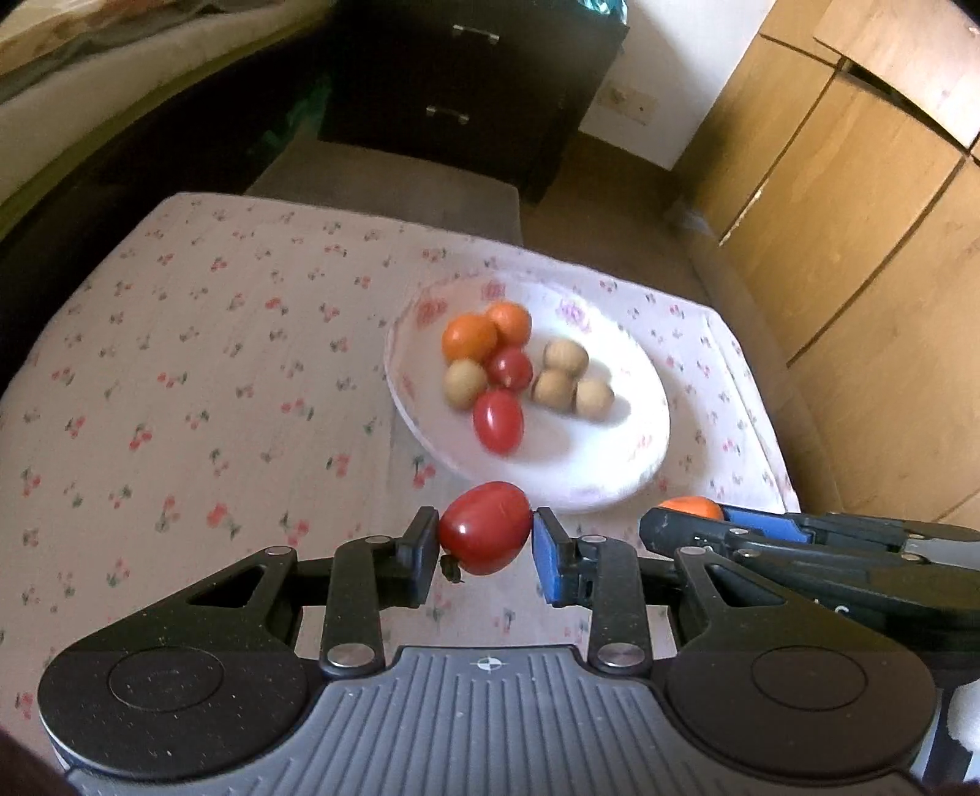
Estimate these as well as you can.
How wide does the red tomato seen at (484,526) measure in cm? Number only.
3.2
